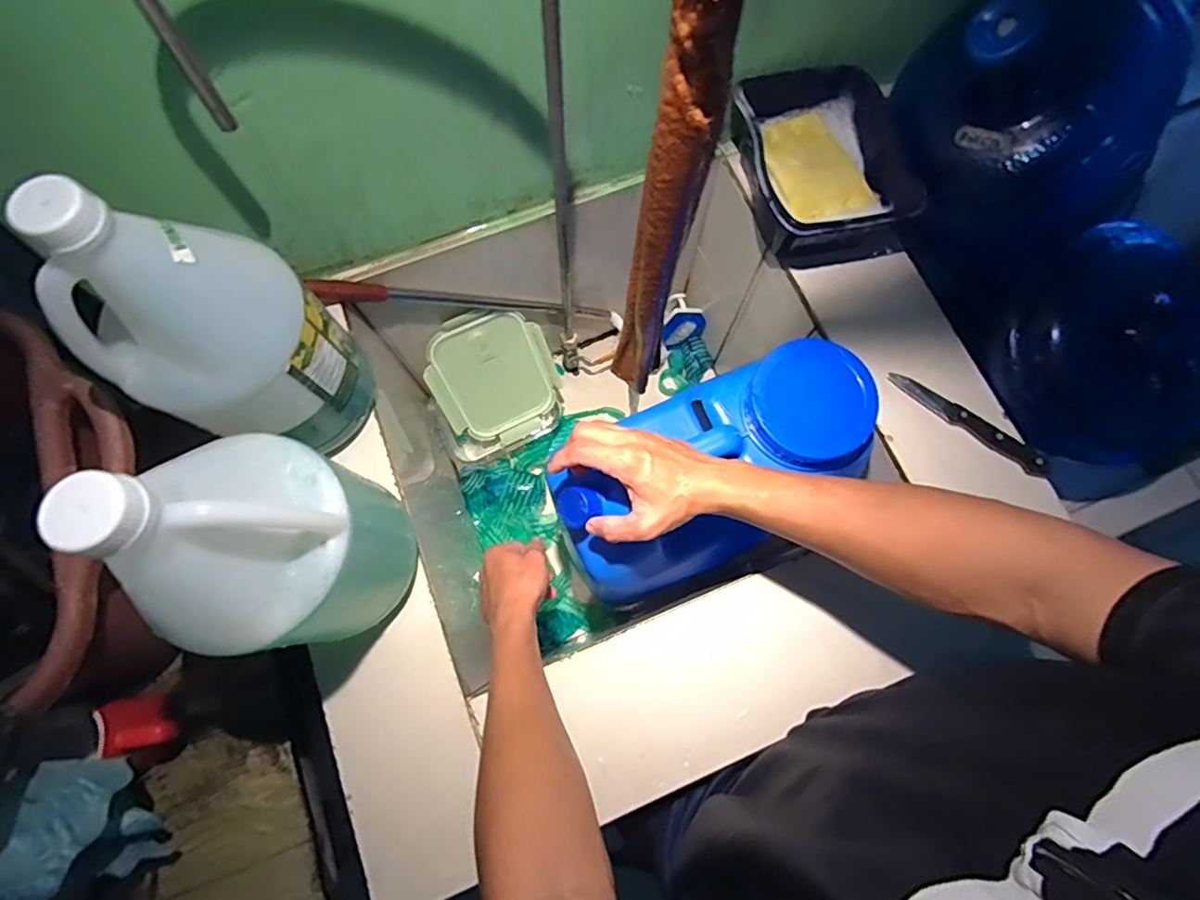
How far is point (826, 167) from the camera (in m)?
0.582
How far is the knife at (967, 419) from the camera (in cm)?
58.5
